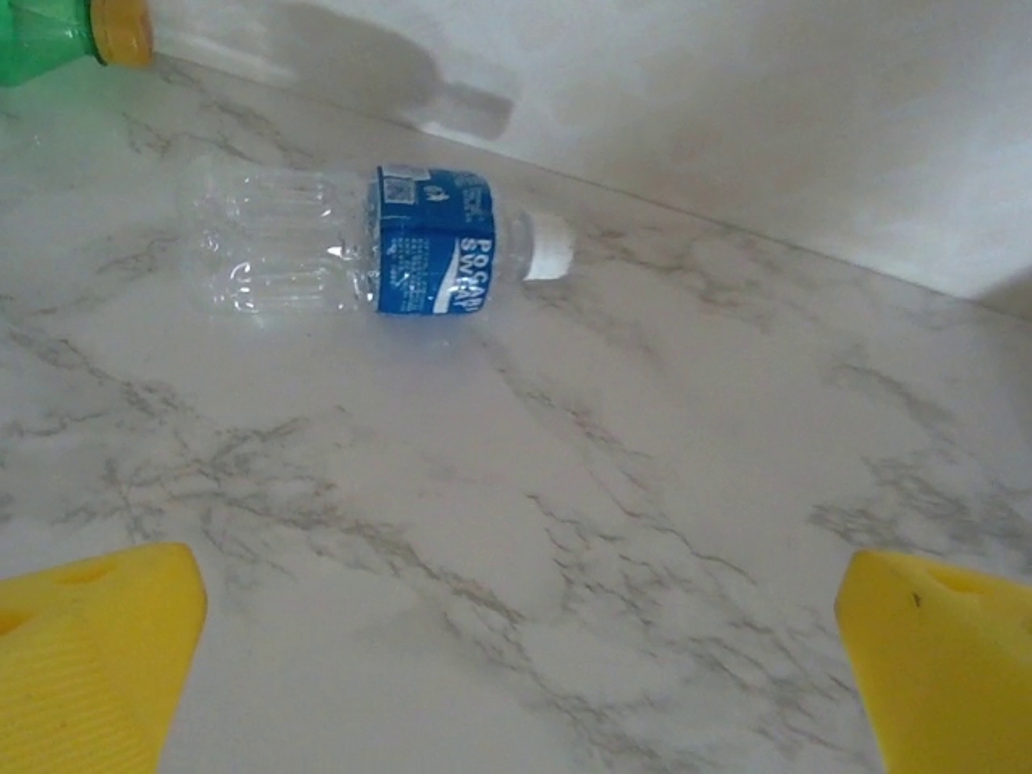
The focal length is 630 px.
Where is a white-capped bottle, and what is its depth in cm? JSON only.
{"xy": [395, 241], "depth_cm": 24.9}
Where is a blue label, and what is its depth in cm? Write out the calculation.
Position in the image: (439, 241)
Endpoints: (436, 170), (436, 313)
Apparent span = 313 − 170 = 143 px
Real span ≈ 5.9 cm
Distance = focal length × real span ÷ apparent span = 630 × 5.9 ÷ 143 = 26.0 cm
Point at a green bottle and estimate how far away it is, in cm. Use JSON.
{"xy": [44, 33], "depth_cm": 26.2}
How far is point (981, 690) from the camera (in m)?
0.068
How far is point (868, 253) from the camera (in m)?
0.387
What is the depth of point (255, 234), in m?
0.294
